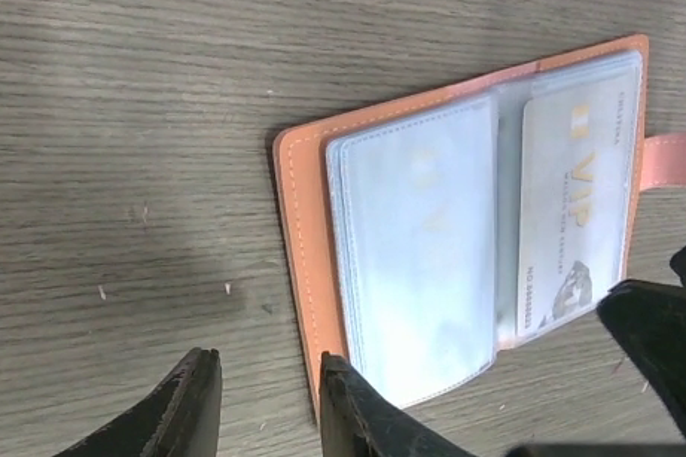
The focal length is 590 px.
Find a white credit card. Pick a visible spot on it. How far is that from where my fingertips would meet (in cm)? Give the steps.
Where the fingertips would meet: pixel (268, 368), depth ≈ 14.9 cm
White credit card: pixel (579, 133), depth ≈ 19.9 cm
Forward = object depth − fingertip depth = 19.9 − 14.9 = 5.0 cm
Right of the fingertips ≈ 10.6 cm
Down from the fingertips ≈ -7.4 cm
Total distance = √(forward² + right² + down²) = √(5.0² + 10.6² + (-7.4)²) = 13.9 cm
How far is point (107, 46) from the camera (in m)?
0.13
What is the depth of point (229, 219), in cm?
15.7
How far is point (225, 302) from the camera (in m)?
0.17
